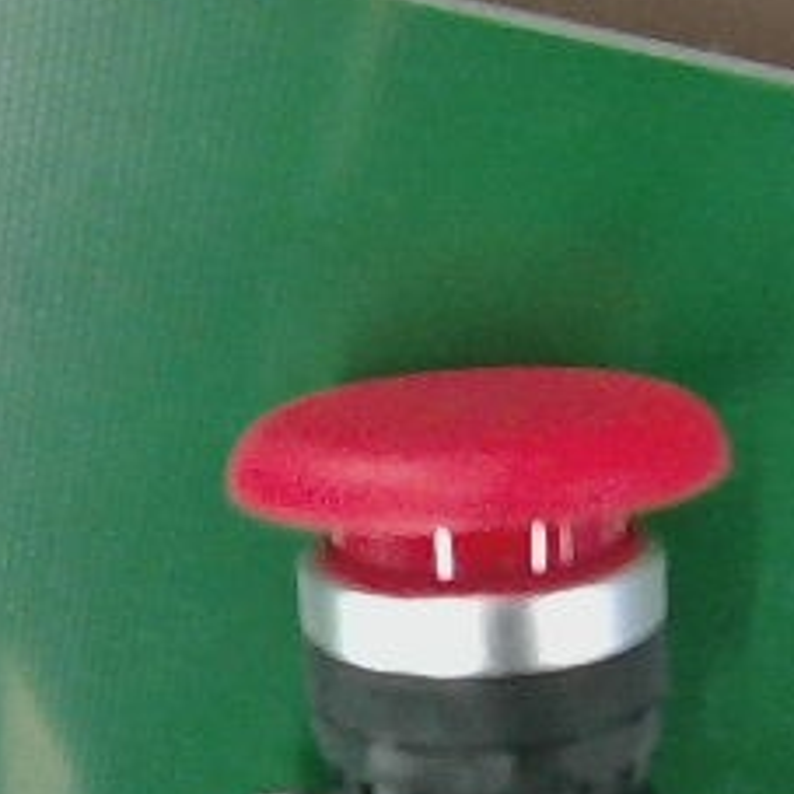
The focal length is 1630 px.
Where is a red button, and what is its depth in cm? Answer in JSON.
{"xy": [477, 480], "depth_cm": 12.4}
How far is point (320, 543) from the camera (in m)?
0.137
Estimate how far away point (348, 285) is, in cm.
14.5
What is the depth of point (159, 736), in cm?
15.2
